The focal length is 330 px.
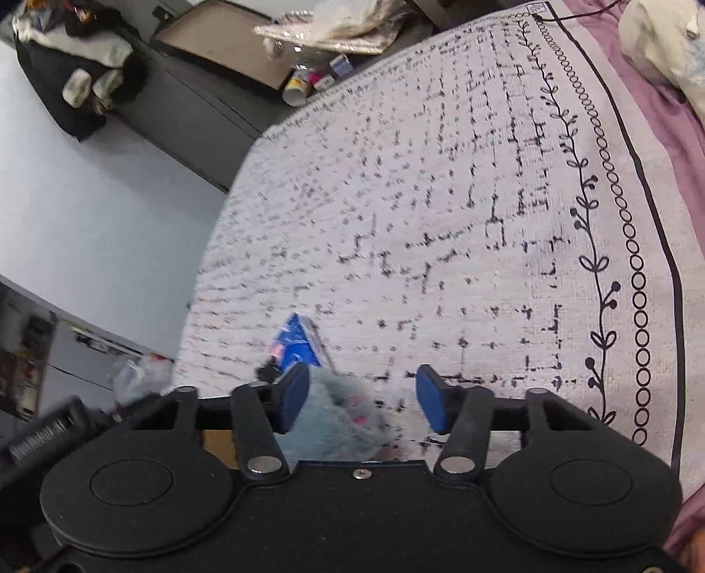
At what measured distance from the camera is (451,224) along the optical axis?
0.24 m

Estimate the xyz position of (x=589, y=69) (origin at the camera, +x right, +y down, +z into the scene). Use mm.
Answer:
(223, -218, 208)

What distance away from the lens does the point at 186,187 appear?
4.703 ft

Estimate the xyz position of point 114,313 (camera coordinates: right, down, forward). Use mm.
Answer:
(-1040, 93, 1094)

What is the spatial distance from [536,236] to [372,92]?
370 mm

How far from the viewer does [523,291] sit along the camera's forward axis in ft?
0.61

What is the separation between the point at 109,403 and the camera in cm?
182.6

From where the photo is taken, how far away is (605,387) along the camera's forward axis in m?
0.14

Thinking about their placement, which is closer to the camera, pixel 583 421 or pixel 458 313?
pixel 583 421

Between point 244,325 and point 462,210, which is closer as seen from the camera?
point 462,210

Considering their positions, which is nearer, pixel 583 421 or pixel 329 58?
pixel 583 421

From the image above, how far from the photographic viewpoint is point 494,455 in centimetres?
15.8

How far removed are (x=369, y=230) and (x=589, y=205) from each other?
194mm

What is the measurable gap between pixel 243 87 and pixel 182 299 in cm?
104.4

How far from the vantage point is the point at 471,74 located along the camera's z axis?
0.30 metres

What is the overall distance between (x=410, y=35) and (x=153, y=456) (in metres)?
0.78

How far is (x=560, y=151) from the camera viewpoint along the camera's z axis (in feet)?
0.65
